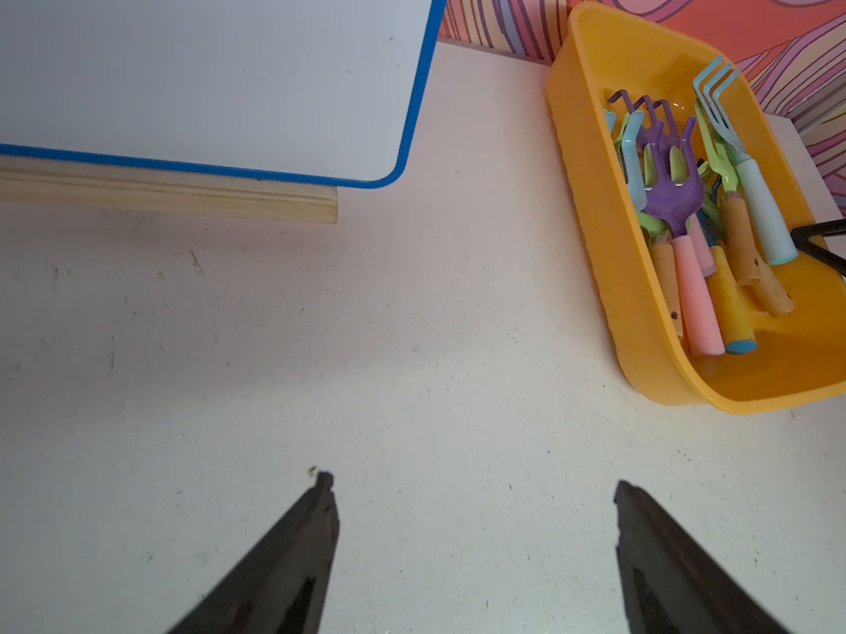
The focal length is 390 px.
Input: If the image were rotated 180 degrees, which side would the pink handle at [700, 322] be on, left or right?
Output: Left
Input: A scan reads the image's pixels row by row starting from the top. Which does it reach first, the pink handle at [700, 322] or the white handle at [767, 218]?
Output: The white handle
